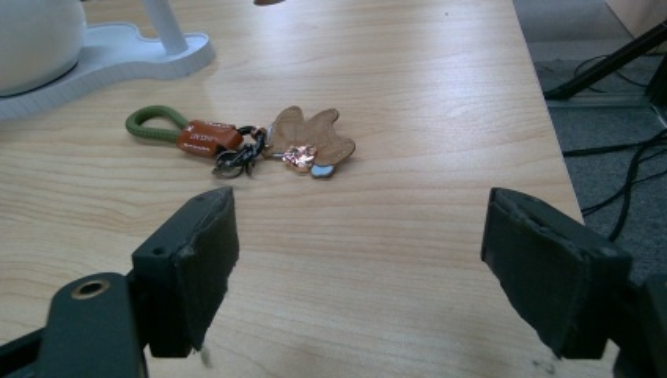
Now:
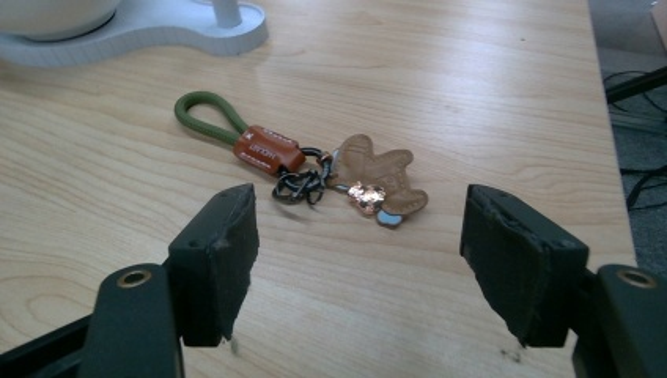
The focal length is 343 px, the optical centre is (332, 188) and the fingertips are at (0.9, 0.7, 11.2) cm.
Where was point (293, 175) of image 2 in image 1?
[230, 152]
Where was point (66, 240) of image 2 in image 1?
[21, 246]
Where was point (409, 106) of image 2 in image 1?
[345, 82]
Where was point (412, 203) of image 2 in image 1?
[341, 152]
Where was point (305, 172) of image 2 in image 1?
[242, 148]
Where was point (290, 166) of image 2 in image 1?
[227, 145]
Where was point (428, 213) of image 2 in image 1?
[361, 161]
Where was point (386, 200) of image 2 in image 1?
[317, 156]
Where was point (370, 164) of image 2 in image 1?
[301, 129]
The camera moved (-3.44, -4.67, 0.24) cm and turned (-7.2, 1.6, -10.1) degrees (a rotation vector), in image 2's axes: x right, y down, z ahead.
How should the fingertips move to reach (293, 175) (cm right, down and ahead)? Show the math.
Same point in image 1: (230, 152)
Lens distortion: small
With the camera's turn undone = (230, 152) rotated by (7.2, -1.6, 10.1) degrees = (229, 88)
Shift in y = 88 - 175 = -87 px
Pixels from centre = 88 - 188 = -100 px
Depth = (focal length · move down - pixels from centre · move ahead) / shift = (343 · (-4.67) - (-100) · 0.24) / (-87) = (-1601.81 - (-24)) / (-87) = -1577.81 / (-87) = 18.1 cm
Right of the camera = (x - centre x) · depth / focal length = (293 - 332) · 18.1 / 343 = -2.1 cm
Down from the camera = (y - centre y) · depth / focal length = (175 - 188) · 18.1 / 343 = -0.7 cm
Offset = (right, down, depth) - fingertips = (-2.1, -0.7, 18.1) - (0.9, 0.7, 11.2) = (-3.0, -1.4, 6.9) cm
Between the fingers? no
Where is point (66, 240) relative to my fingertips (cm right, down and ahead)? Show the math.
Same point in image 1: (21, 246)
Lens distortion: small
With the camera's turn undone = (21, 246) rotated by (7.2, -1.6, 10.1) degrees = (2, 146)
Shift in y = 146 - 240 = -94 px
Pixels from centre = 146 - 188 = -42 px
Depth = (focal length · move down - pixels from centre · move ahead) / shift = (343 · (-4.67) - (-42) · 0.24) / (-94) = (-1601.81 - (-10.08)) / (-94) = -1591.73 / (-94) = 16.9 cm
Right of the camera = (x - centre x) · depth / focal length = (66 - 332) · 16.9 / 343 = -13.1 cm
Down from the camera = (y - centre y) · depth / focal length = (240 - 188) · 16.9 / 343 = 2.6 cm
Offset = (right, down, depth) - fingertips = (-13.1, 2.6, 16.9) - (0.9, 0.7, 11.2) = (-14.0, 1.9, 5.7) cm
Between the fingers? no
